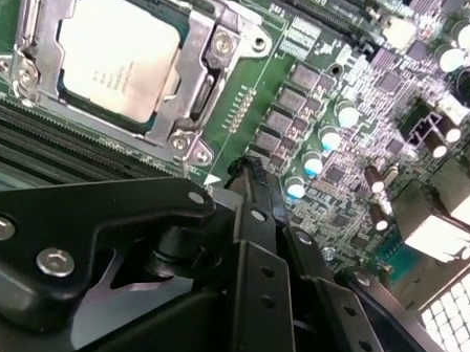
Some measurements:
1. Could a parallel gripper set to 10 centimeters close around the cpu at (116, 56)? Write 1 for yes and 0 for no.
1
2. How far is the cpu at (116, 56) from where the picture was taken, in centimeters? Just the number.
16.4
